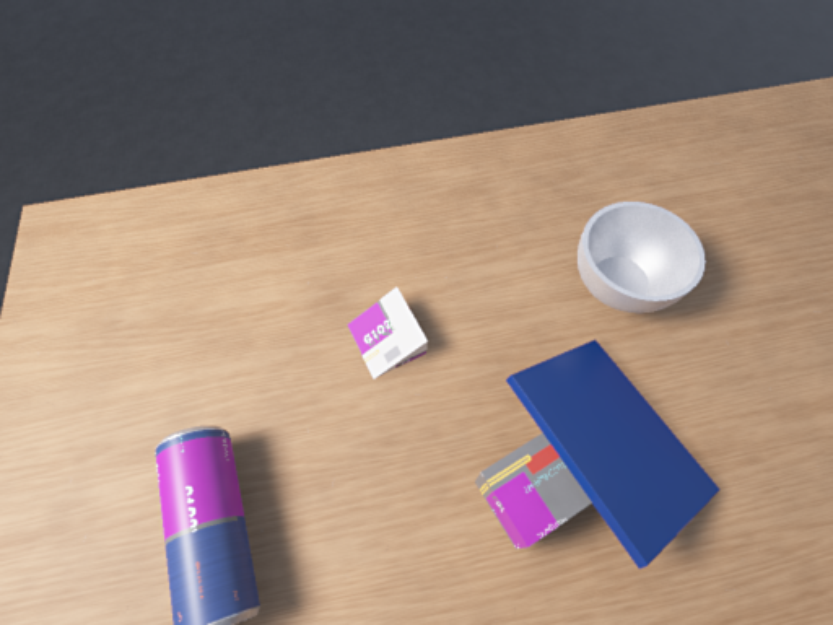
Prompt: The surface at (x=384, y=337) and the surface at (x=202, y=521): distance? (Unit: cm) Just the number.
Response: 19.6

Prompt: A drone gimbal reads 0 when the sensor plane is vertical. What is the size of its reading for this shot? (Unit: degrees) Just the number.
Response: 63

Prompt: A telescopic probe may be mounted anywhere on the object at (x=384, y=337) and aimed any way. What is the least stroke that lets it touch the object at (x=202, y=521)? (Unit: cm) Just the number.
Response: 12.4

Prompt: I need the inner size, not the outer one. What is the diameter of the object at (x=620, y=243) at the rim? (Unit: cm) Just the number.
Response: 9.4

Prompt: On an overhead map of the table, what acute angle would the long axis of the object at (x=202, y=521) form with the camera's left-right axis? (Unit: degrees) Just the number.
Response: 71

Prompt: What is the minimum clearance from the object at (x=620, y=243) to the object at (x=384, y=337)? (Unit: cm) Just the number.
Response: 15.1

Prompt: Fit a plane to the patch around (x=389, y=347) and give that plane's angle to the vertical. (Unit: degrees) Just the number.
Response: 62

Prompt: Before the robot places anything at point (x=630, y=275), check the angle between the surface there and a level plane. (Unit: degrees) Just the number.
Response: 0

